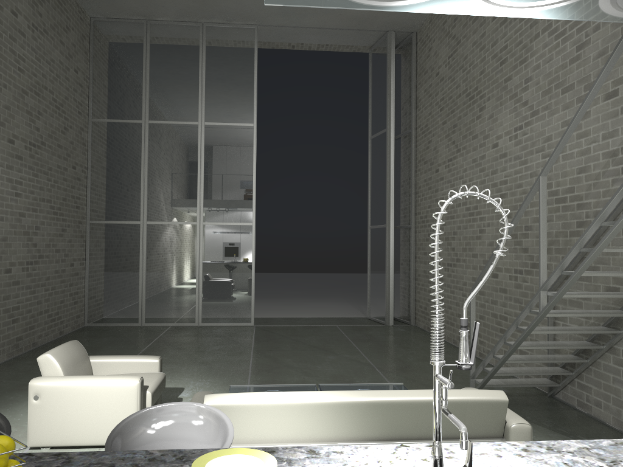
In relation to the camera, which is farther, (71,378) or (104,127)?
(104,127)

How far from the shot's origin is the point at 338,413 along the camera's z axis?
3.13 metres

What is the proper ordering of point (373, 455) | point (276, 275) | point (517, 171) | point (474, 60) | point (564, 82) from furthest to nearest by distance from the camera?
point (276, 275), point (474, 60), point (517, 171), point (564, 82), point (373, 455)

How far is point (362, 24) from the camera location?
10.7 m

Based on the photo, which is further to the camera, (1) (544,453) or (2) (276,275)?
(2) (276,275)

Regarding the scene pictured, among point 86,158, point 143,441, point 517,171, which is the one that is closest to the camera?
point 143,441

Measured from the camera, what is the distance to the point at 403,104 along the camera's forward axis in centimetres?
1150

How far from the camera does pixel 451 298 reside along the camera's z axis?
8886 mm

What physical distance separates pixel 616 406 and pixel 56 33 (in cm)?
929

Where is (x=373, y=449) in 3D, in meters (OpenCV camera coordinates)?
(0.18, 0.63, 1.57)

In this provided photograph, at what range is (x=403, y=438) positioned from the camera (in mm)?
3214

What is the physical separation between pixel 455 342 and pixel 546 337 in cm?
282

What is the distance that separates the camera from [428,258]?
10.2m

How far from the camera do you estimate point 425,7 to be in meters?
1.06

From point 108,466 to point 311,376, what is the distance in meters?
5.24

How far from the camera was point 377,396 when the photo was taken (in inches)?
124

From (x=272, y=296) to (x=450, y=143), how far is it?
9426 millimetres

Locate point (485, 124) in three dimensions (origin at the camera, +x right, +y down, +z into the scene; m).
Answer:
(2.44, -1.54, 7.59)

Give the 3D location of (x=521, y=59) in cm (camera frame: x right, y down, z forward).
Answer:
(255, -211, 655)

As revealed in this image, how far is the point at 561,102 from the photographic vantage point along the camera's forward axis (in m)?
5.64

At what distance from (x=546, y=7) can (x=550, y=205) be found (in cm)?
523

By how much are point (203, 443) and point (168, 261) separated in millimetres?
8799

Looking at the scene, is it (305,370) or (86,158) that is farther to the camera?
(86,158)
